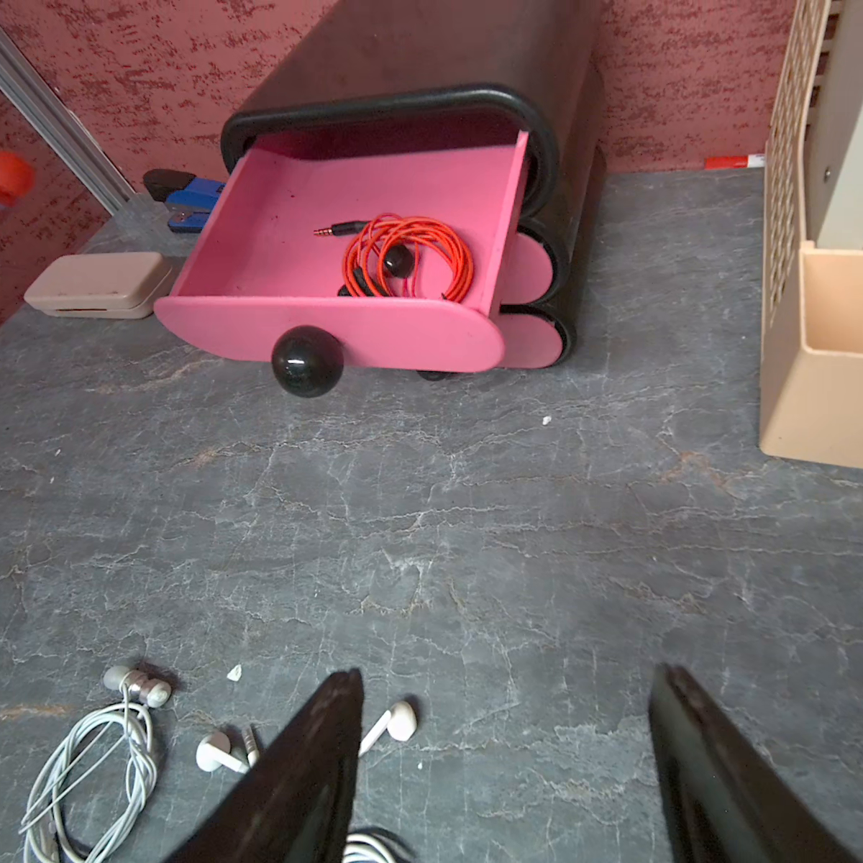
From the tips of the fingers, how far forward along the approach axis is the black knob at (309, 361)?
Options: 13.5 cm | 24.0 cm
13.5 cm
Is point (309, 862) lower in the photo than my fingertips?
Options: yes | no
yes
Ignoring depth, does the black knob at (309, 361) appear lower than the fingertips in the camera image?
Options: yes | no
no
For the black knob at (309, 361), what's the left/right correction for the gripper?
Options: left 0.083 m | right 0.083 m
left 0.083 m
